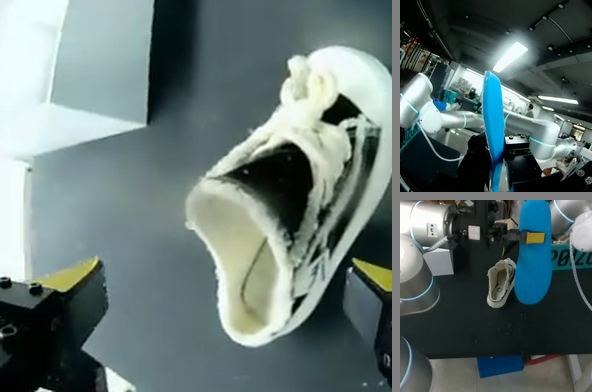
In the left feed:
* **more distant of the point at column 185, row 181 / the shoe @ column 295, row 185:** point at column 185, row 181
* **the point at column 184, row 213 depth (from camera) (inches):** 15
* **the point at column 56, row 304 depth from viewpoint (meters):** 0.08
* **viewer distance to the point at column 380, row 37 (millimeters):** 226
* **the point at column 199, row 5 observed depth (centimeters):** 36
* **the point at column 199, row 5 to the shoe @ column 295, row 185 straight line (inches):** 12
